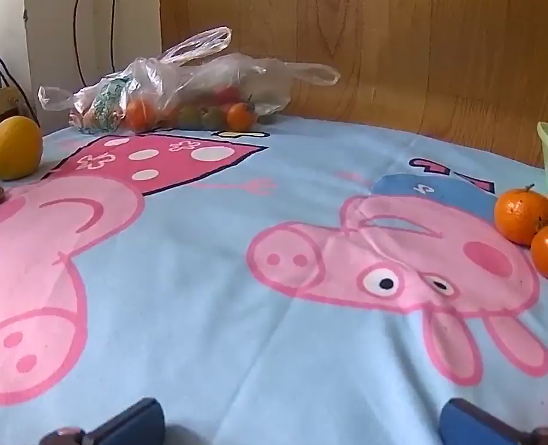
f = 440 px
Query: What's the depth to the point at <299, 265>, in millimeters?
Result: 221 millimeters
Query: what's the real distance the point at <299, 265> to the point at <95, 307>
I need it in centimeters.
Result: 10.3 centimeters
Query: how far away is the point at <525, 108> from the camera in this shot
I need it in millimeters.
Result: 452 millimeters
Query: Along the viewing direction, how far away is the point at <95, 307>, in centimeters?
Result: 19.4 centimeters
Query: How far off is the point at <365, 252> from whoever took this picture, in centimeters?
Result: 22.9 centimeters
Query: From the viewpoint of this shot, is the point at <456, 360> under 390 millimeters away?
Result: yes
